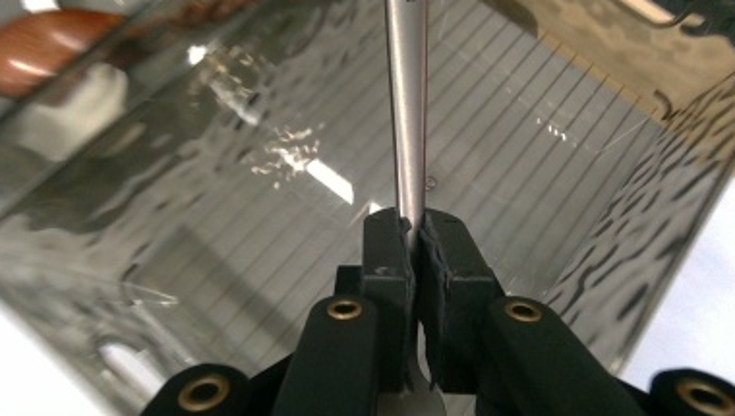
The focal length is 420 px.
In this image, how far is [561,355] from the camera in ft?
0.199

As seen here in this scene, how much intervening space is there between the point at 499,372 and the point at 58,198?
13.3 cm

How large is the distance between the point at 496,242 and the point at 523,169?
41mm

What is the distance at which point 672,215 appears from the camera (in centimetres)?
14.4

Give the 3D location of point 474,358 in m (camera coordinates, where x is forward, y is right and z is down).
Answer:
(0.077, 0.020, 0.028)

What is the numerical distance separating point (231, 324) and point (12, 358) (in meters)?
0.088

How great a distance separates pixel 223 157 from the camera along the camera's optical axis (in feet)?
0.635

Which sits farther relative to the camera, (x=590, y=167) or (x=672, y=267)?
(x=590, y=167)

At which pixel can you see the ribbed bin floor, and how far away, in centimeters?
[556, 124], 21.8 centimeters

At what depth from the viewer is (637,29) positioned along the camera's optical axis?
0.691 ft

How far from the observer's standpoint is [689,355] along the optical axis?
18.6 centimetres

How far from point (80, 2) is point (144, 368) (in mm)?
194

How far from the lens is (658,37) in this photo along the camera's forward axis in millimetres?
206

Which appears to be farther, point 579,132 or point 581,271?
point 579,132

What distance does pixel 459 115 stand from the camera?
0.215 m

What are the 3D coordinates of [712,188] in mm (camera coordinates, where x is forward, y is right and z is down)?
(135, 112, -6)

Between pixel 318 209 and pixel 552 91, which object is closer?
pixel 318 209

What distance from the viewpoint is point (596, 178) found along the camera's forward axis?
21.0 cm
